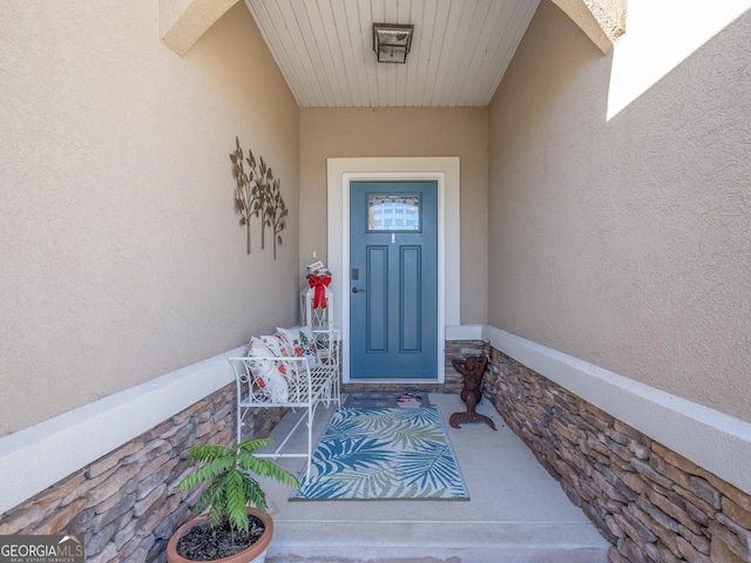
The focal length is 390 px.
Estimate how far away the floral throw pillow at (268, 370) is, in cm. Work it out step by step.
Edges: (251, 338), (285, 403)
Real size ≈ 41.9 cm
Size in the image = sqrt((285 - 251)^2 + (403 - 338)^2) = 73 px
Distance from the camera = focal length * real size / size in the image = 390 * 41.9 / 73 = 223.8 cm
